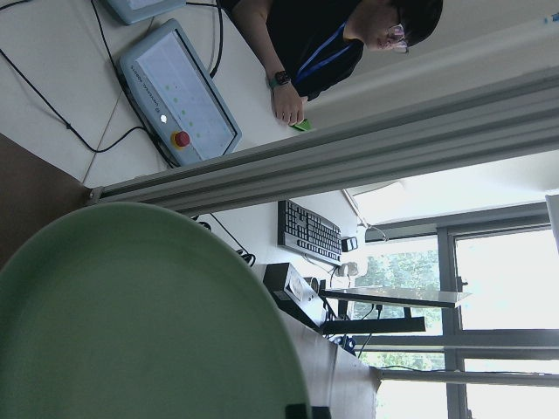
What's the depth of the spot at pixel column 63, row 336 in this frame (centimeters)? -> Roughly 19.9 cm.
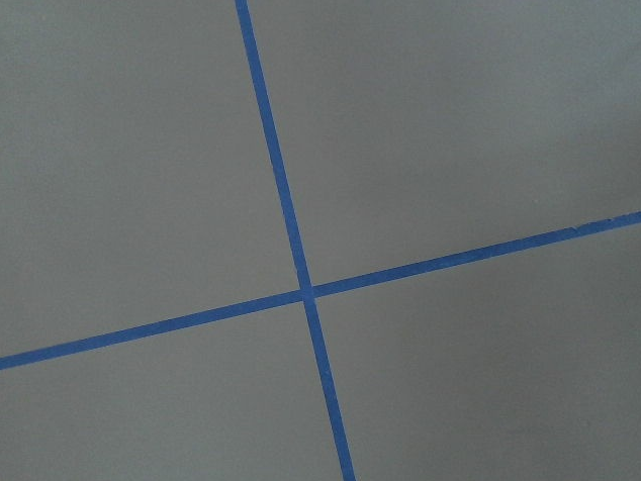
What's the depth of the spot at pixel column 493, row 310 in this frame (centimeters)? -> Roughly 39.8 cm.
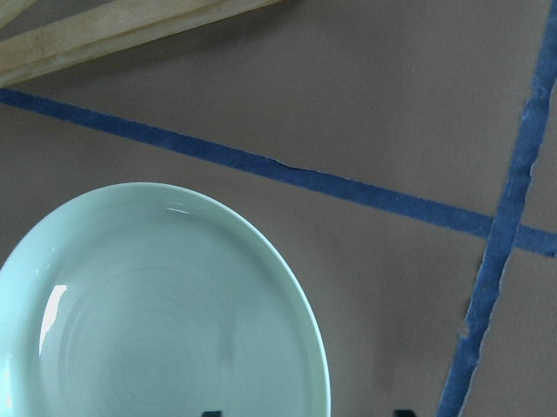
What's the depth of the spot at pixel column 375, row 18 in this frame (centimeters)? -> Roughly 19.4 cm.
